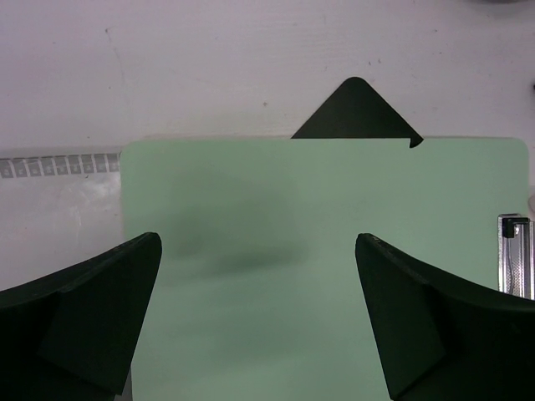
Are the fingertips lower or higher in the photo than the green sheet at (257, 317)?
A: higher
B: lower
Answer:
A
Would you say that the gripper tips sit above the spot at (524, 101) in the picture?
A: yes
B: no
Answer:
B
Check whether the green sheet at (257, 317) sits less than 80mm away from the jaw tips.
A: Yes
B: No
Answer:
B
